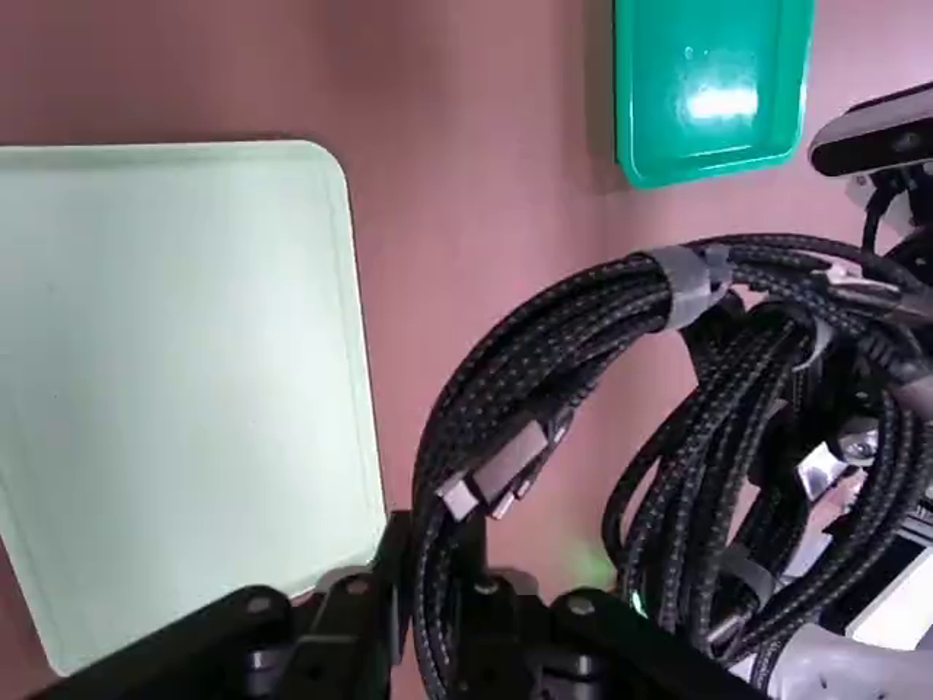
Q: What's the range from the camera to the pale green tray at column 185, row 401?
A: 16.5 inches
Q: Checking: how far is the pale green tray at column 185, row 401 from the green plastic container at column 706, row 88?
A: 22.6 inches
